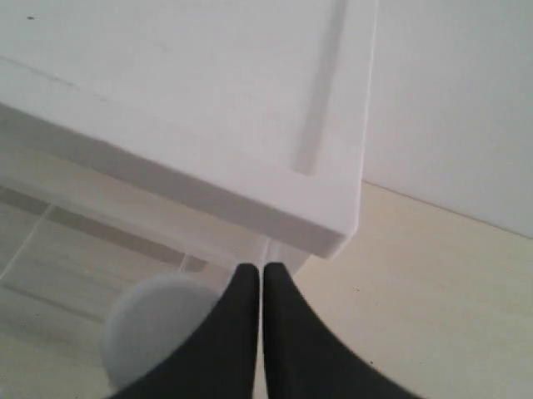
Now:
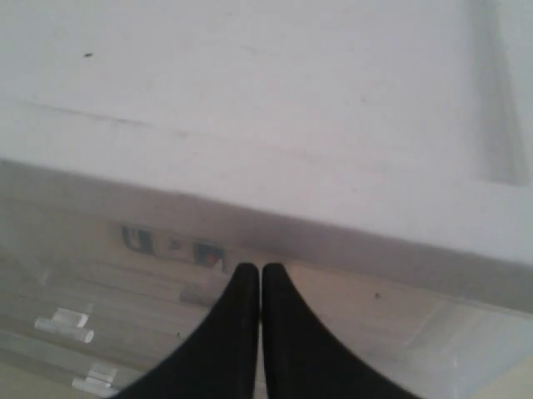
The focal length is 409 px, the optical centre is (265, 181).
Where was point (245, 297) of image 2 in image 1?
on the gripper
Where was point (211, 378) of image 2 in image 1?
on the gripper
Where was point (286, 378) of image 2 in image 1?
on the gripper
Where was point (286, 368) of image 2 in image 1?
on the gripper
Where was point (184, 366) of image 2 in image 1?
on the gripper
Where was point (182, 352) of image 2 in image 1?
on the gripper
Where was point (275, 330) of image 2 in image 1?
on the gripper
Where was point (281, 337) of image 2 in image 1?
on the gripper
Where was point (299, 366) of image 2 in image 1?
on the gripper
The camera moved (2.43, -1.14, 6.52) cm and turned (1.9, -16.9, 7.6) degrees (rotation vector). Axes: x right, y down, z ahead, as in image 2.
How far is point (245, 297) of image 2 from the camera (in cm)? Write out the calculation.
In image 1: it moves with the camera, so can't triangulate
Depth by eye ≈ 9.4 cm
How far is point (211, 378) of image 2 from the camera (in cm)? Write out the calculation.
In image 1: it moves with the camera, so can't triangulate
Depth by eye ≈ 6.4 cm
